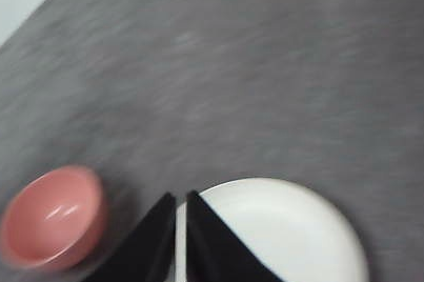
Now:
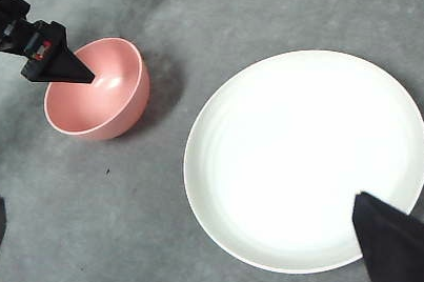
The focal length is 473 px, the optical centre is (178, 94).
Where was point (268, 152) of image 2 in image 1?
hidden
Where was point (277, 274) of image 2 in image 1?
out of view
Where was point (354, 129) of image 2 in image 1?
[297, 251]
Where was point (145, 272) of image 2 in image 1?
out of view
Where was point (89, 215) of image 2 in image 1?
out of view
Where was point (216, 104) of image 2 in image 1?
hidden
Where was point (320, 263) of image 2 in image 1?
out of view
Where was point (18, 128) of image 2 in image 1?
out of view
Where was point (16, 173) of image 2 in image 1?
out of view
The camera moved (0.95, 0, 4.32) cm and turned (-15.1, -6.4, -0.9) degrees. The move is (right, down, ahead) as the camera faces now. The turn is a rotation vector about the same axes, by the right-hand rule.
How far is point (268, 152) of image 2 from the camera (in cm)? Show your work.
In image 1: hidden, so can't triangulate
Estimated depth ≈ 42.4 cm
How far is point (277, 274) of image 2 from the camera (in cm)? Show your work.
In image 1: out of view, so can't triangulate
Estimated depth ≈ 37.4 cm
